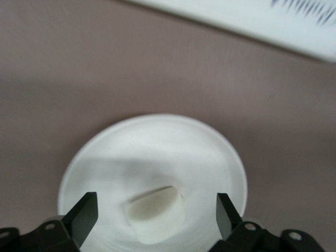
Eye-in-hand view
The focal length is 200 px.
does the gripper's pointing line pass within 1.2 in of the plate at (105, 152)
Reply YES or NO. NO
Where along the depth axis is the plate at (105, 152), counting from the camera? approx. 7.9 in
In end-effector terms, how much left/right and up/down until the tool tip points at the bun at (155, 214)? left by 0.1 in and down by 1.2 in
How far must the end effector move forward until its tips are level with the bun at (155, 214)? approx. 1.7 in
